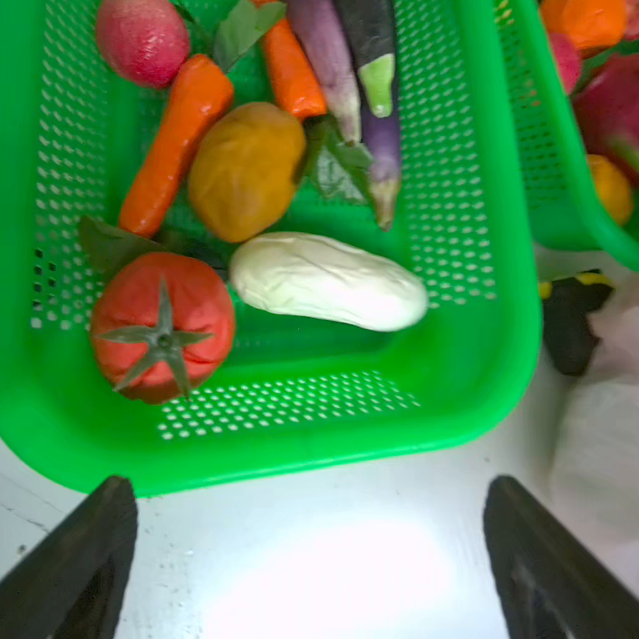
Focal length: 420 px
Say how far the tool tip is from the tomato at pixel (135,338).
140 millimetres
